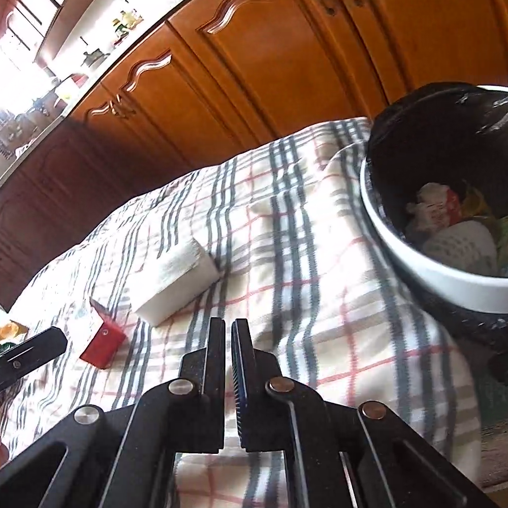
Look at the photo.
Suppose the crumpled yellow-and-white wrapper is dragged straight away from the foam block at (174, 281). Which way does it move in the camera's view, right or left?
left
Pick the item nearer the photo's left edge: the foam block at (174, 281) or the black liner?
the foam block
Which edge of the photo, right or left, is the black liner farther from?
left
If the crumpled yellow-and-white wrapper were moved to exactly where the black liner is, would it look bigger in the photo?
yes
